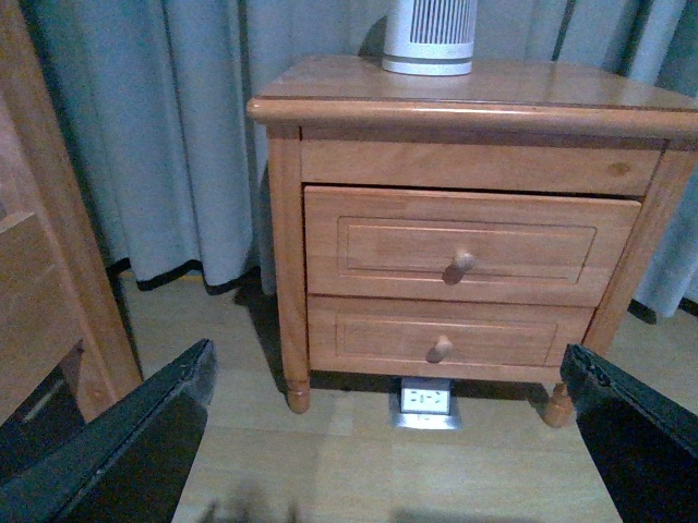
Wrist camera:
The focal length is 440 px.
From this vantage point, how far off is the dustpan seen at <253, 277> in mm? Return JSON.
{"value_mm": null}
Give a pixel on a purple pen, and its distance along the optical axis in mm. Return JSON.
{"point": null, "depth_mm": null}
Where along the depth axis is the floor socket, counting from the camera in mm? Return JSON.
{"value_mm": 699}
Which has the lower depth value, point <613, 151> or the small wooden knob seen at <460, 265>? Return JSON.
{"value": "point <613, 151>"}
